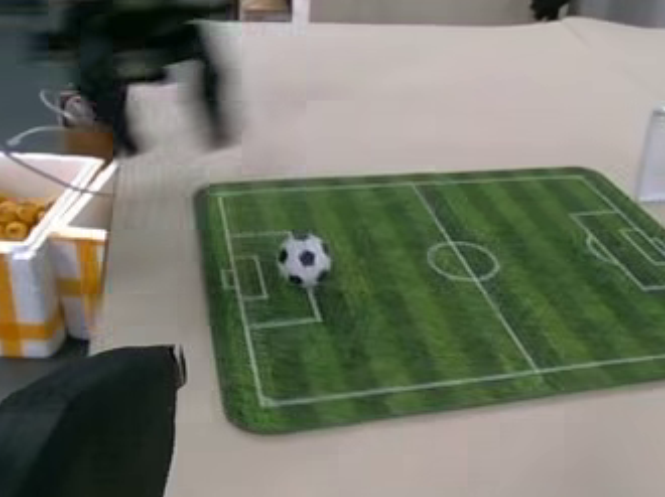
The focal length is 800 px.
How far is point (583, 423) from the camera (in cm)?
28.0
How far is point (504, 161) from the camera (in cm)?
47.4
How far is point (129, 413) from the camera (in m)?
0.085
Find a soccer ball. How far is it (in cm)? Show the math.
Location: (303, 254)
Endpoints: (285, 240), (323, 278)
Size in the image = √((323 - 285)² + (278 - 240)²) = 54 px
Real size ≈ 2.3 cm
Depth = focal length × real size / size in the image = 800 × 2.3 / 54 = 34.1 cm
